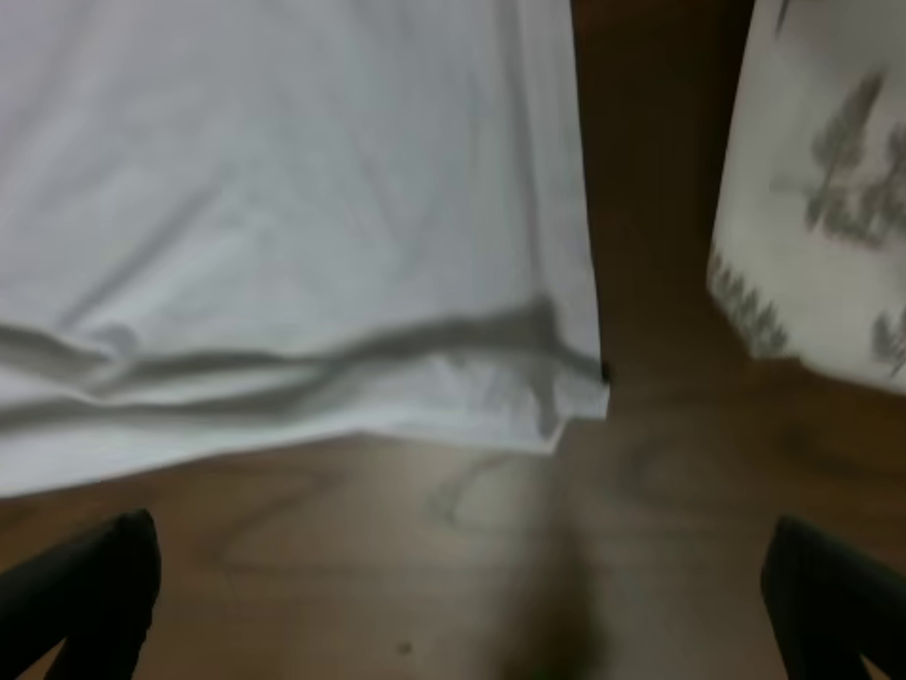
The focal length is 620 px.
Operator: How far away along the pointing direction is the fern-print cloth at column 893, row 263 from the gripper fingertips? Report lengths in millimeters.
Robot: 121 mm.
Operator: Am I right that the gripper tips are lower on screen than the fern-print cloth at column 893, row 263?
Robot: Yes.
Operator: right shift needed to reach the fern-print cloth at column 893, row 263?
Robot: Yes.
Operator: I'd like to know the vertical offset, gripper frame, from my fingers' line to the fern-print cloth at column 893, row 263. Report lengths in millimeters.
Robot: Up by 9 mm.
